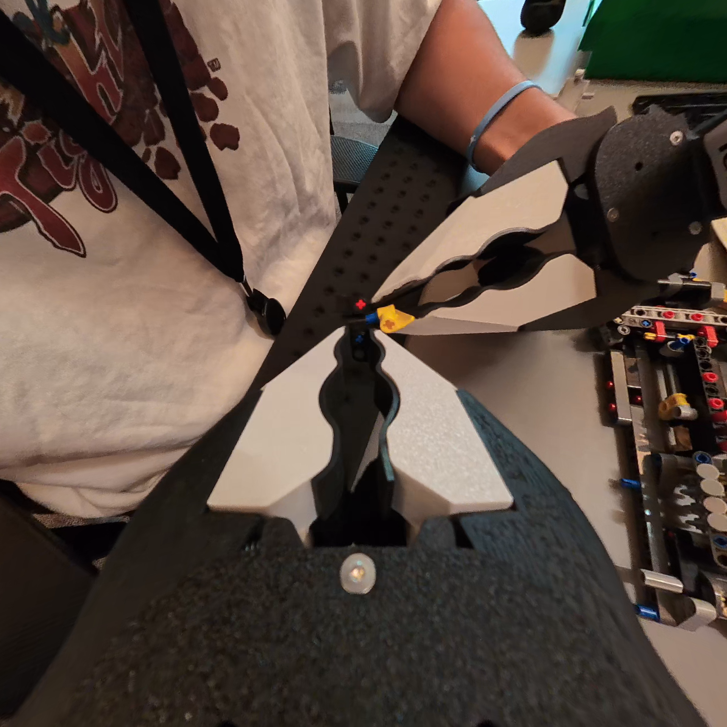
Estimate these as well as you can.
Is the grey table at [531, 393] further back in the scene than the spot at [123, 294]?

yep

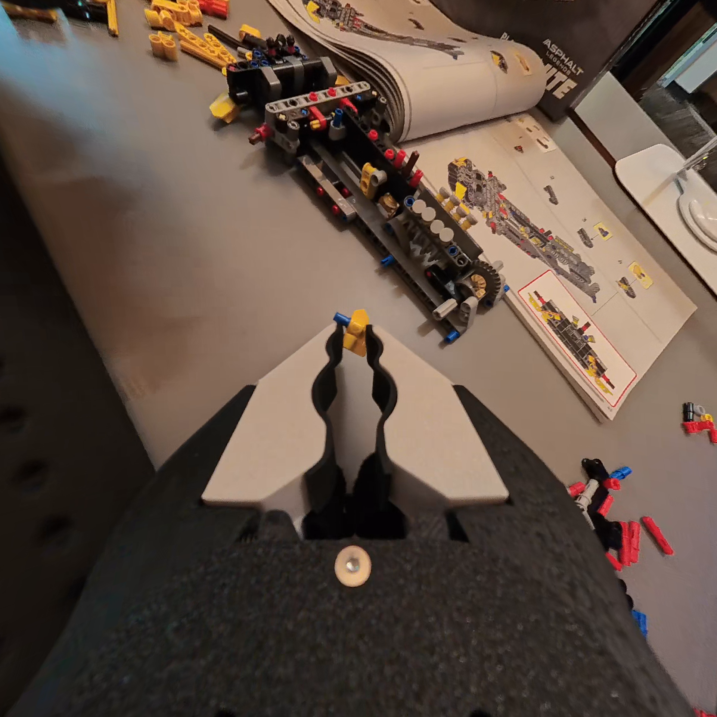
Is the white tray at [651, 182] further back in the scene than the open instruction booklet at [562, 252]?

yep

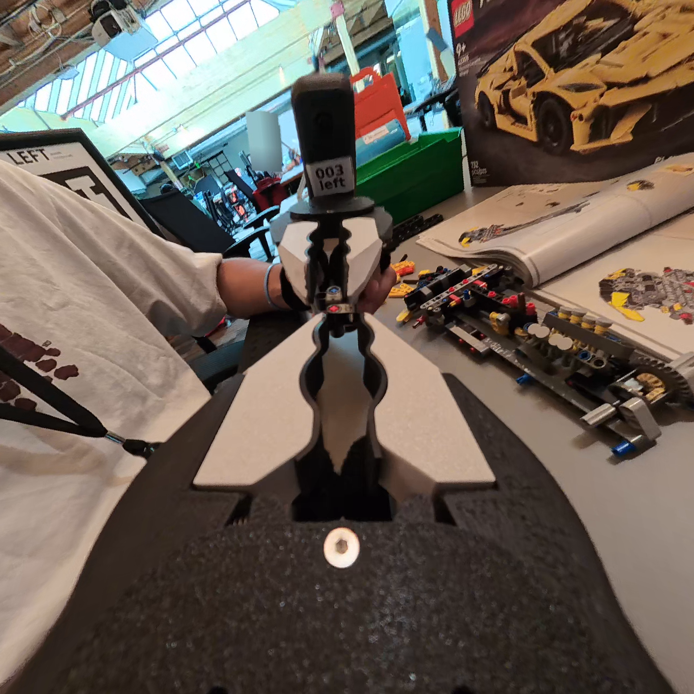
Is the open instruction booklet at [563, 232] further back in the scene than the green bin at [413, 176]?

nope

